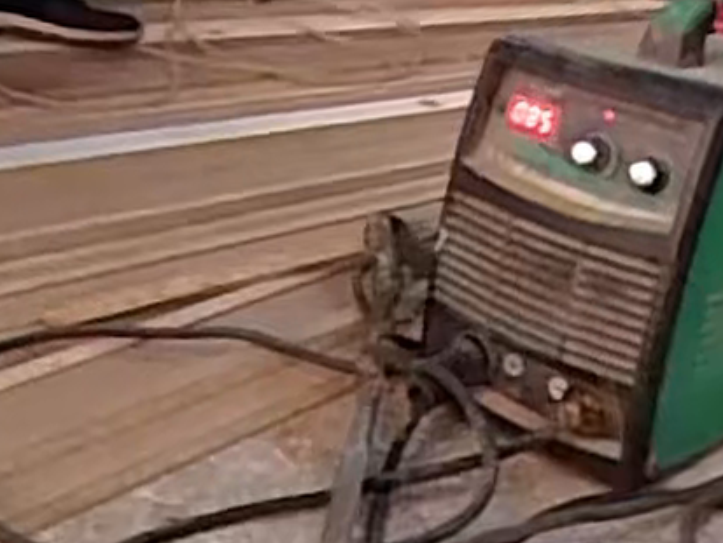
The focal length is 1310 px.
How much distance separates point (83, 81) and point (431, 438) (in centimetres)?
76.6

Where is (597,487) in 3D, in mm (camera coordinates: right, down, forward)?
(172, 157, 971)

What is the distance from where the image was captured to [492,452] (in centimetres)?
93.1

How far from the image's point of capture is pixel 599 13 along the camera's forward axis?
2589 mm

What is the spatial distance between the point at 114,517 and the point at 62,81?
0.819 meters

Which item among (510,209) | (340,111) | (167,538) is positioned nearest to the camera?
(167,538)

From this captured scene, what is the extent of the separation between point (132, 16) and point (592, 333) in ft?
3.472

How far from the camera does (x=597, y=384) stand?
0.952m

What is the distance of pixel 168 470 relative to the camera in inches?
36.26

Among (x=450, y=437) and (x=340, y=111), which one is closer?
(x=450, y=437)

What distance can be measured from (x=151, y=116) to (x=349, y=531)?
0.734 m

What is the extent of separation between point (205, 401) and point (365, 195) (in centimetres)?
51.1

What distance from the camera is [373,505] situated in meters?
0.912

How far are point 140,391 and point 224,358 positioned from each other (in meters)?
0.084

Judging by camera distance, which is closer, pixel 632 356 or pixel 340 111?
pixel 632 356

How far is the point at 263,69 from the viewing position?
1760mm

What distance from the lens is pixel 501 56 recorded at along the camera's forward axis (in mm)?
985

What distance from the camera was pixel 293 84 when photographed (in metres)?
1.714

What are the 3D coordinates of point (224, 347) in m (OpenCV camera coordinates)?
(-0.108, 0.059, 1.047)

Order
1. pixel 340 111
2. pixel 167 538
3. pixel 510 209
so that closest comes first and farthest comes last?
1. pixel 167 538
2. pixel 510 209
3. pixel 340 111

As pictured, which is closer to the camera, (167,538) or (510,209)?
(167,538)

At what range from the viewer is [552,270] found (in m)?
0.967

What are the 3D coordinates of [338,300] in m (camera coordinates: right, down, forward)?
(-0.020, 0.025, 1.190)
